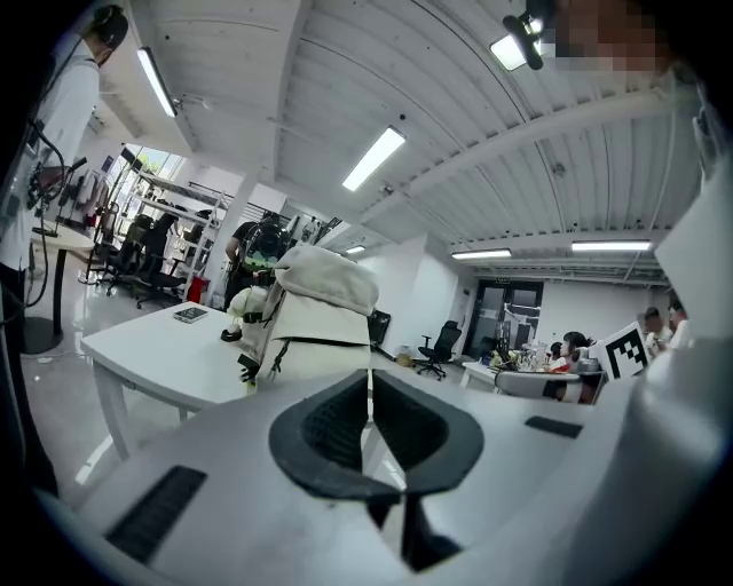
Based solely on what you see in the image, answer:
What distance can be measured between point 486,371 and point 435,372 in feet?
7.239

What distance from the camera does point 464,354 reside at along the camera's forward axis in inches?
176.96

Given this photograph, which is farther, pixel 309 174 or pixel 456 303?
pixel 456 303

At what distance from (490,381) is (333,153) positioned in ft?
10.330

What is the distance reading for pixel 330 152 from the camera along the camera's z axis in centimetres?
209.8

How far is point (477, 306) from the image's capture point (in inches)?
182.53

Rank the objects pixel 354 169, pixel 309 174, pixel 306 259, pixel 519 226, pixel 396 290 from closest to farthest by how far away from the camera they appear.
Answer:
pixel 306 259 → pixel 354 169 → pixel 519 226 → pixel 309 174 → pixel 396 290

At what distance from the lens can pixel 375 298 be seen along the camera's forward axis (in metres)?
0.498

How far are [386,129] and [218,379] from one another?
6.139ft

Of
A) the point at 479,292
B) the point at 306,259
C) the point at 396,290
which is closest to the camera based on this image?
the point at 306,259

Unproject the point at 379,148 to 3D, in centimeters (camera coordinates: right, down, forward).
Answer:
(12.2, -136.0, 141.5)

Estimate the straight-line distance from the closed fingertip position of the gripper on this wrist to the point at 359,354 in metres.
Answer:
0.324

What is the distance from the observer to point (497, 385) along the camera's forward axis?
167 millimetres

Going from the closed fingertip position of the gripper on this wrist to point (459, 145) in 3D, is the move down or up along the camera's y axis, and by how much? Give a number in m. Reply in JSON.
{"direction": "up", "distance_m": 1.562}

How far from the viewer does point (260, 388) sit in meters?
0.255

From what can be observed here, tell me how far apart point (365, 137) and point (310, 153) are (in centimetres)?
99.8

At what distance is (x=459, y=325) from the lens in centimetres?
440.7

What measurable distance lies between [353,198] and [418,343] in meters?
3.356

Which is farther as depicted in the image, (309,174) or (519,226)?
(309,174)

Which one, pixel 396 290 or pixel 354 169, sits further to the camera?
pixel 396 290

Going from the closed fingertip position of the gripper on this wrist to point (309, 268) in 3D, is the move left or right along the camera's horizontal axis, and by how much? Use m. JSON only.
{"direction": "left", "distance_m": 0.144}

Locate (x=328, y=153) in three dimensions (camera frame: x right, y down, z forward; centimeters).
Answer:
(-57.3, -195.9, 213.0)

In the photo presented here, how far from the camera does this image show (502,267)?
386.3cm

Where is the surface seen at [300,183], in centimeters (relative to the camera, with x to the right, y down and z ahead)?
(-135.1, -210.5, 307.1)

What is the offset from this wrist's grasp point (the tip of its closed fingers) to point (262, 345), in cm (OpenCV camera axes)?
(-28.0, 9.8, 28.7)

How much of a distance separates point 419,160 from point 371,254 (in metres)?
3.303

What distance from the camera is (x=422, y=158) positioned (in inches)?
70.54
